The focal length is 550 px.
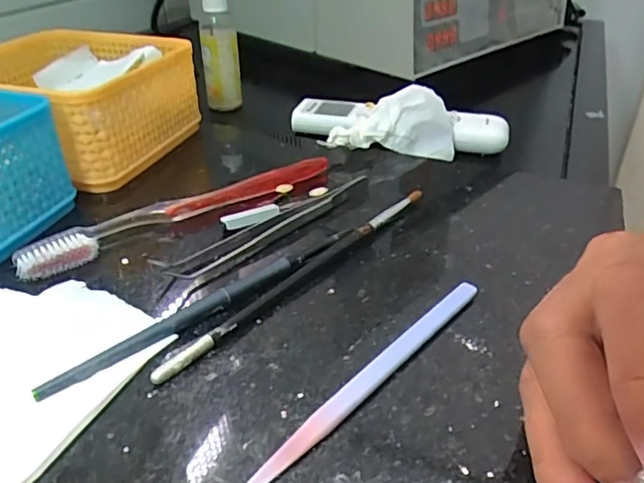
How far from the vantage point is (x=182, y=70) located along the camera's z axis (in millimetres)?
394

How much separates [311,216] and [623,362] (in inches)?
8.30

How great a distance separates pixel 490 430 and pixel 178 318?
0.440 feet

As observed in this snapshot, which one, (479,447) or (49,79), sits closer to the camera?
(479,447)

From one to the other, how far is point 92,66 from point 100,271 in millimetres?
215

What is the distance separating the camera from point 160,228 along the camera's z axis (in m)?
0.314

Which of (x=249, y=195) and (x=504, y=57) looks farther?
(x=504, y=57)

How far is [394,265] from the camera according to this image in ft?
0.926

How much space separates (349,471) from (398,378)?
4.6 centimetres

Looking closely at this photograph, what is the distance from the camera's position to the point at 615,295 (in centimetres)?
12.9

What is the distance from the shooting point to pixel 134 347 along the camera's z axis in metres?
0.228

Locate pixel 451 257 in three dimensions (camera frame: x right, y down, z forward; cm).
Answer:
(6.8, 0.9, 28.7)

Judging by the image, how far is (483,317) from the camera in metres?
0.248

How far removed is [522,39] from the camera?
634mm

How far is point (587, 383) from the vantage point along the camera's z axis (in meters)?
0.138

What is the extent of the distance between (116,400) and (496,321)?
0.161m

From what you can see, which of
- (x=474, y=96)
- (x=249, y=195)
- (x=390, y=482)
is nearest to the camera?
(x=390, y=482)

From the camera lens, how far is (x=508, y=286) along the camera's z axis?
0.879 ft

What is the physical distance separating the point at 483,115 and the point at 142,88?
0.861 ft

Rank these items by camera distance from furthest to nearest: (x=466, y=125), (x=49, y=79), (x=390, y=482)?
(x=466, y=125) > (x=49, y=79) > (x=390, y=482)

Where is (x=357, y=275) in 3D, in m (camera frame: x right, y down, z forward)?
(0.018, 0.017, 0.275)

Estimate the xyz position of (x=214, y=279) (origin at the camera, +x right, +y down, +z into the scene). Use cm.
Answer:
(-5.3, 1.9, 27.8)

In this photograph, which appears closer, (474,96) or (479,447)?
(479,447)
